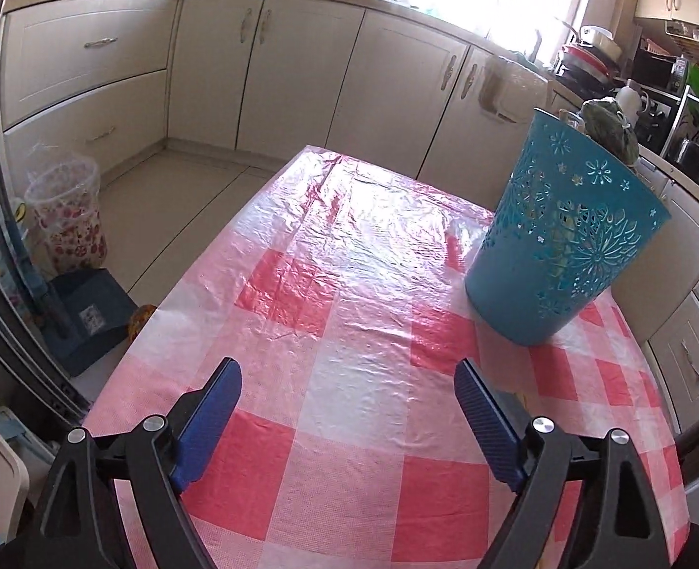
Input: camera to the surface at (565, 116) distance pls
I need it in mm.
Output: Looks like 706 millimetres.
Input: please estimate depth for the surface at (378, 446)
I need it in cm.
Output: 13.2 centimetres, roughly.
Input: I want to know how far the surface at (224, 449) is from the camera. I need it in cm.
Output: It's about 10.9 centimetres away.
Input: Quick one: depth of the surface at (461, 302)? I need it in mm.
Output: 231 millimetres.
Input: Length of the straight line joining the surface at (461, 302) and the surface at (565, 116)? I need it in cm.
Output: Somewhere around 97.6 centimetres.
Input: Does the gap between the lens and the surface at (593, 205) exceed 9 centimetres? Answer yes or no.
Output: yes
